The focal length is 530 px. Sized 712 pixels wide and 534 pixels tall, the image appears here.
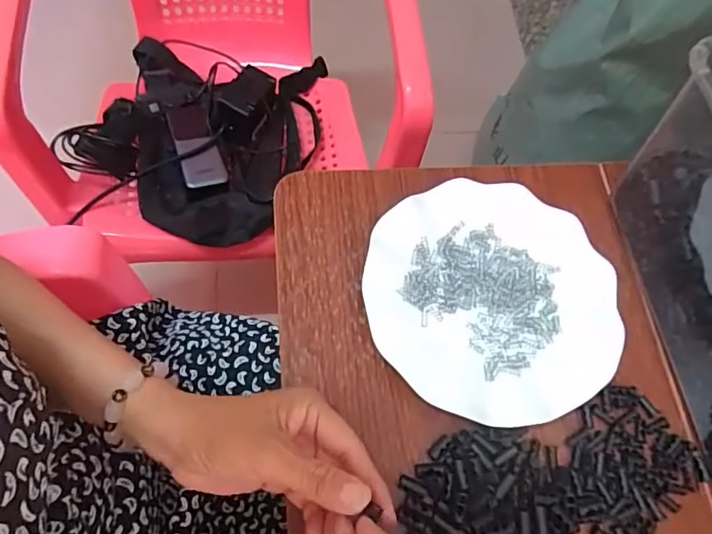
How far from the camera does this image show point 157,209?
62.4 centimetres

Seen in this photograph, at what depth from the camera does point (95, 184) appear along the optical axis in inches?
25.84

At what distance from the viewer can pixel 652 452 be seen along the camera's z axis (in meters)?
0.385

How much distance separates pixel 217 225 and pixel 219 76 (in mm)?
243

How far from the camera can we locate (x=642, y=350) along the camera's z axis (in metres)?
0.419

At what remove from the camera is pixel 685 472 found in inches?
15.05

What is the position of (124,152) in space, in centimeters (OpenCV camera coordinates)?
(-28.3, -14.0, 63.2)

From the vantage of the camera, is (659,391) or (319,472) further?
(659,391)

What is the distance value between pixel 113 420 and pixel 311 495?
0.128 m

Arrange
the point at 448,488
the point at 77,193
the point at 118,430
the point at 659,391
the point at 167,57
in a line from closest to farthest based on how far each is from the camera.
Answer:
the point at 118,430 < the point at 448,488 < the point at 659,391 < the point at 77,193 < the point at 167,57

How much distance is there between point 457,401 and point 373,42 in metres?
0.894

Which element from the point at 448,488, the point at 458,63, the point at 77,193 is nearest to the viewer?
the point at 448,488

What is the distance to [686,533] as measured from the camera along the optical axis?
1.201ft

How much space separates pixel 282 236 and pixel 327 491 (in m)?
0.209

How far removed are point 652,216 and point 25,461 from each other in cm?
43.9

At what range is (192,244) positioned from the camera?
25.82 inches

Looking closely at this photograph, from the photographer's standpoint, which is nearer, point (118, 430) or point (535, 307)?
point (118, 430)

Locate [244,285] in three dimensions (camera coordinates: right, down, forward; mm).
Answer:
(-196, 33, 920)

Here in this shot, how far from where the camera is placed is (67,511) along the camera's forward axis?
31.2 centimetres

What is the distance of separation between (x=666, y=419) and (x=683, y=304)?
0.084 m

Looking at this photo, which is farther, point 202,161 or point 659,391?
point 202,161

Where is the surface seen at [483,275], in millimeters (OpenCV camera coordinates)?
(99, 7, 421)

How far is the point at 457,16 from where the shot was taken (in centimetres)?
123.8
